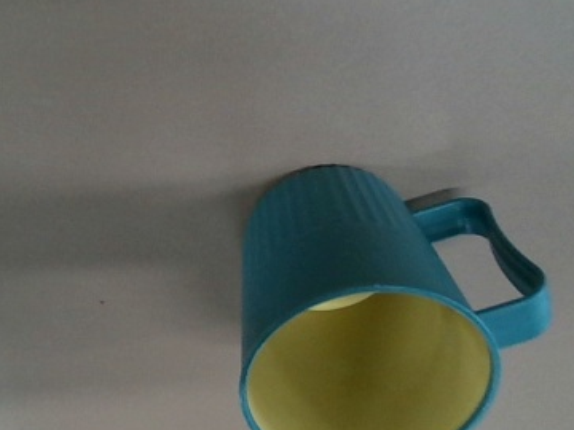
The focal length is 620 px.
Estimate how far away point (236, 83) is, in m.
0.245
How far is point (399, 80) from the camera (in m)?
0.244
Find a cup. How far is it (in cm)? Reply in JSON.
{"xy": [407, 381], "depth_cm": 23.5}
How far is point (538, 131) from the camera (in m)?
0.254
